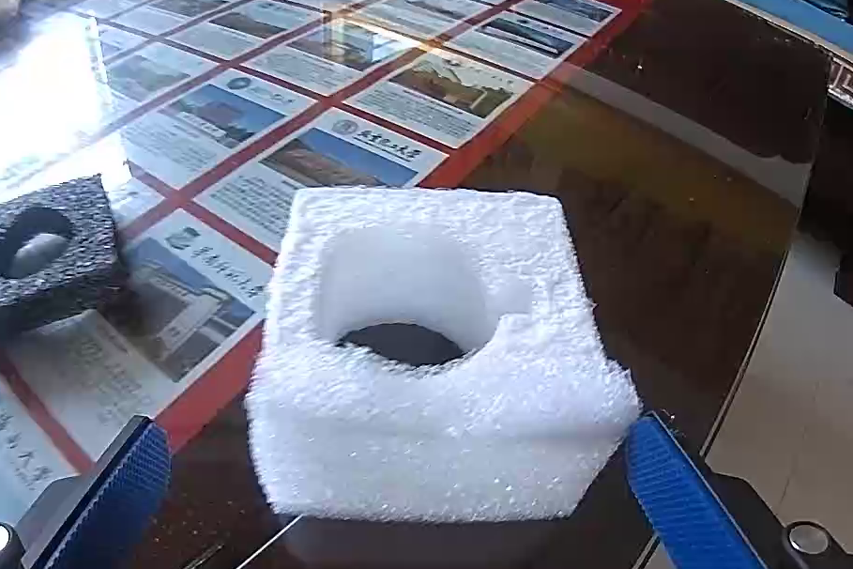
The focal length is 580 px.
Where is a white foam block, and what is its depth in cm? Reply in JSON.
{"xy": [509, 430], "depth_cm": 11.5}
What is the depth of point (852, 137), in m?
0.78
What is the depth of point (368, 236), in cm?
16.0
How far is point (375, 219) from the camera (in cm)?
16.2
